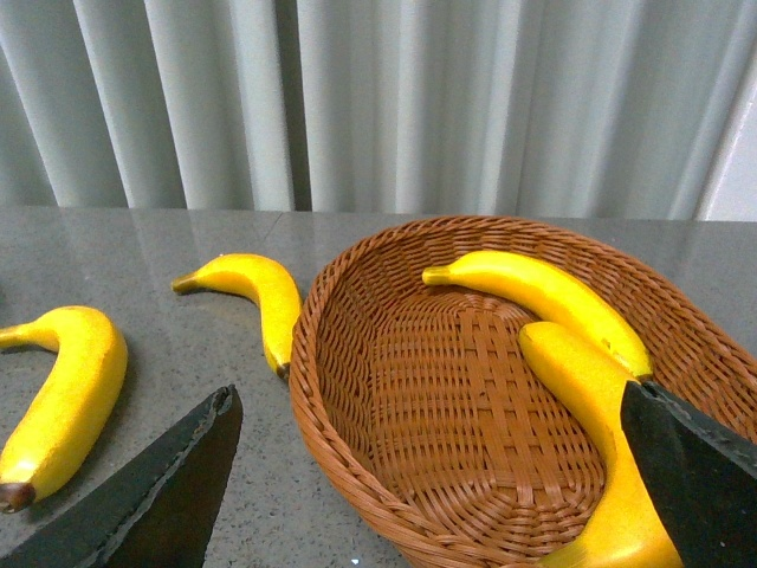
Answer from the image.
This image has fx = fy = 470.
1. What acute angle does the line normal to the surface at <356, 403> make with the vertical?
46°
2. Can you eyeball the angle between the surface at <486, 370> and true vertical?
90°
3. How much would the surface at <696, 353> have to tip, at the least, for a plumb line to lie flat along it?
20°
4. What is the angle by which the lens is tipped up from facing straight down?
61°
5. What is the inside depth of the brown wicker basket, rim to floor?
58 millimeters
